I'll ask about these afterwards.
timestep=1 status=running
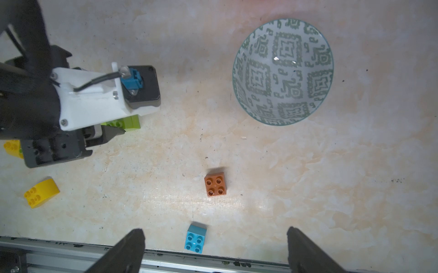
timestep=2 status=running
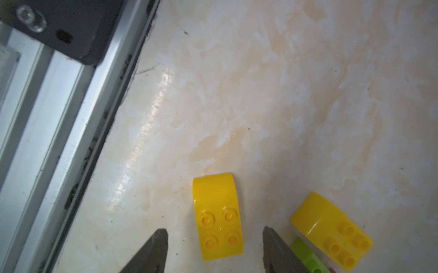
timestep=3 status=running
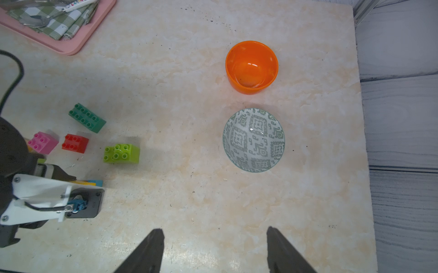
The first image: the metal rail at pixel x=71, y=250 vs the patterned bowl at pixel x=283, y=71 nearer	patterned bowl
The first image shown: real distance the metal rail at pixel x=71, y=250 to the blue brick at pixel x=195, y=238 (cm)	28.3
